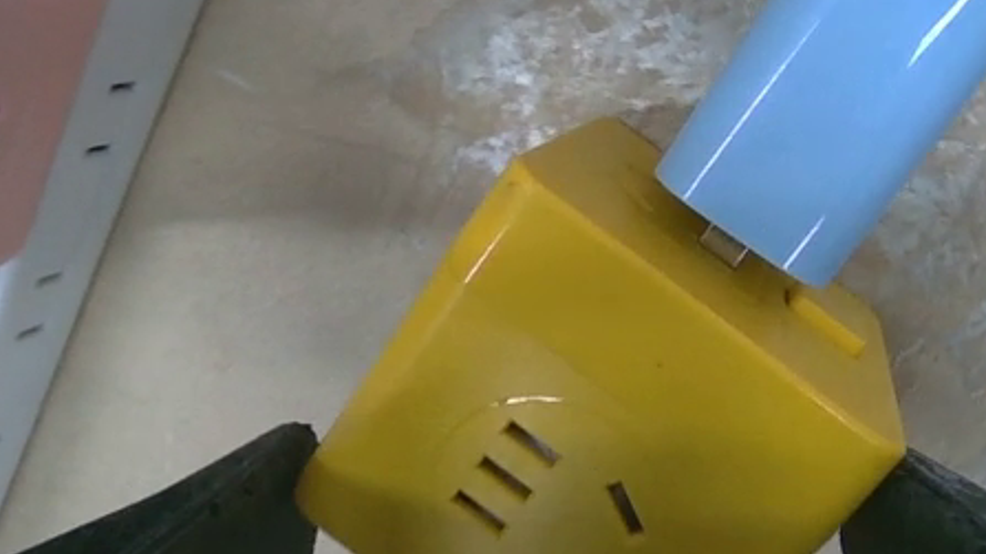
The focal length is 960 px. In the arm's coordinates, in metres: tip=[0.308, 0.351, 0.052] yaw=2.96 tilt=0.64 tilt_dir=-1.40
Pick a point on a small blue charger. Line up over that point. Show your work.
Small blue charger: pixel (894, 16)
Spot straight below the gripper: (578, 458)
Gap right in the picture ~ 0.042 m
Gap up in the picture ~ 0.064 m
Picture right, in the arm's axes = (cos(yaw), sin(yaw)) = (cos(2.96), sin(2.96)) = (-0.984, 0.181)
Picture up, in the arm's axes = (-sin(yaw), cos(yaw)) = (-0.181, -0.984)
Move = gap right * picture right + gap up * picture up = 0.042 * (-0.984, 0.181) + 0.064 * (-0.181, -0.984) = (-0.053, -0.055) m
New position = tip + move = (0.308, 0.351) + (-0.053, -0.055) = (0.255, 0.296) m
Length of the move = sqrt((-0.053)**2 + (-0.055)**2) = 0.076 m
Lined up already (within 0.02 m)? 0.076 >= 0.02, so no
